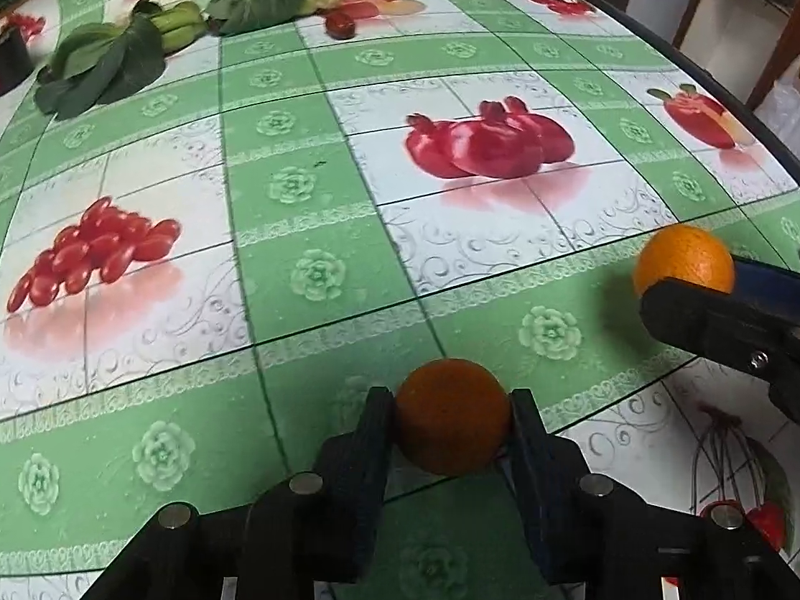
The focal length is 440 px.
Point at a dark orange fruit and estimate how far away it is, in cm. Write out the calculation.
Pixel: (451, 404)
Endpoints: (453, 358), (453, 475)
Size in the image = 475 - 358 = 117 px
Actual size: about 3.1 cm
Depth = focal length * actual size / size in the image = 440 * 3.1 / 117 = 11.7 cm
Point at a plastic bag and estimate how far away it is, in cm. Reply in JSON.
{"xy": [798, 108], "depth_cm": 69.0}
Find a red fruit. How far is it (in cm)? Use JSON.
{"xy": [115, 264], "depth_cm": 14.5}
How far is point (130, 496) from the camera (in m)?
0.102
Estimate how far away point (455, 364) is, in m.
0.117
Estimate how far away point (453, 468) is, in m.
0.110
